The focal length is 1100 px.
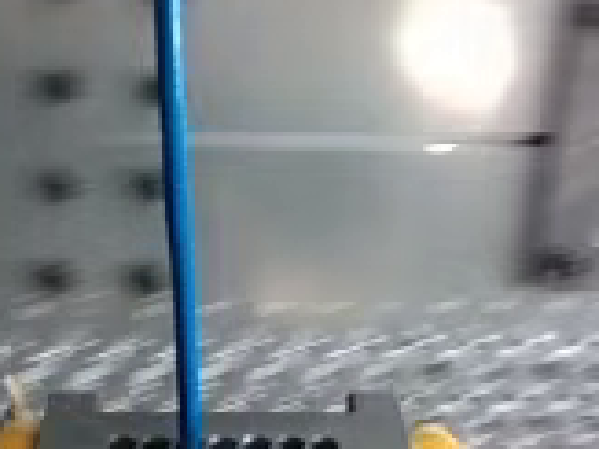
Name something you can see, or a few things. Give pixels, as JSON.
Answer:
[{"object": "blue cable", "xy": [167, 108]}]

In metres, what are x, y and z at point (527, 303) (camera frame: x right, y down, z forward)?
(0.078, 0.027, 0.388)

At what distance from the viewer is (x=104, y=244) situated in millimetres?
353

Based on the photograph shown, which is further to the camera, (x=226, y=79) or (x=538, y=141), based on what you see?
(x=538, y=141)

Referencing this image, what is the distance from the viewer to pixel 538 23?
36.6 cm

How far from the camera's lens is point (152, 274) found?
14.10 inches

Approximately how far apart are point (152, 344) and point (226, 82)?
0.291 feet

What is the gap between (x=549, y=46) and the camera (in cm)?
36.9

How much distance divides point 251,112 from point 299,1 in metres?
0.04

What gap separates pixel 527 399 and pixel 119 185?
0.535 feet

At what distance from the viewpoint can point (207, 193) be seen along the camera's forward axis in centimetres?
35.6

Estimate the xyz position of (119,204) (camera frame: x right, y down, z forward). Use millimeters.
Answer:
(-57, -7, 351)

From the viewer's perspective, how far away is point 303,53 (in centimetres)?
35.3

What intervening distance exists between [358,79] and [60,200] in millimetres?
102

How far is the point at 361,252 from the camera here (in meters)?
0.37

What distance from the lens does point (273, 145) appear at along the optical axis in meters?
0.36
